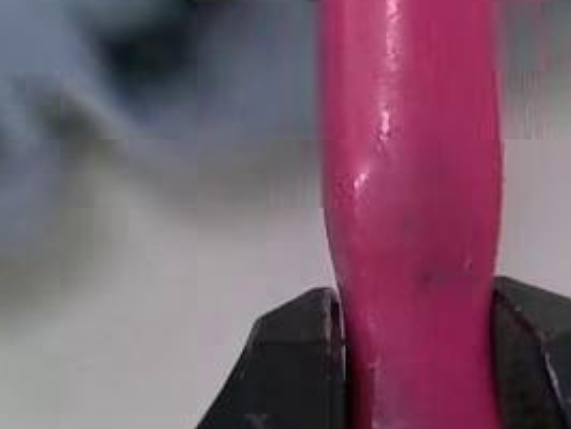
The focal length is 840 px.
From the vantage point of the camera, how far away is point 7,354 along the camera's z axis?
0.501 feet

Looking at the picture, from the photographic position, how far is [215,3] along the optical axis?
163mm

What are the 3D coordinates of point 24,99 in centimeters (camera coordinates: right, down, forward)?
(-4.5, -2.0, 14.9)

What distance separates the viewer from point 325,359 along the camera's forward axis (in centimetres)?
7.7

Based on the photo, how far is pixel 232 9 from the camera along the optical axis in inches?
6.41

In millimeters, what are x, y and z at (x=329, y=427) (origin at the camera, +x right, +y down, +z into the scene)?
(4, 17, 68)

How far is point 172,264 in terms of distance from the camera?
0.161 metres

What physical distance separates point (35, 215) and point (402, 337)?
8.9 cm

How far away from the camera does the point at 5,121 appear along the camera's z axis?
147 millimetres

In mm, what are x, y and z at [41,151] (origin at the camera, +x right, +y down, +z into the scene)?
(-43, -11, 152)

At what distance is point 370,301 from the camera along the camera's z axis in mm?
90

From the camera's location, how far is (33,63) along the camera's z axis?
0.492 ft

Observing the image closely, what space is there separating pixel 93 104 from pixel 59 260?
0.098ft

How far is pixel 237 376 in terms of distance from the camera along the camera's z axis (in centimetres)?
7.5
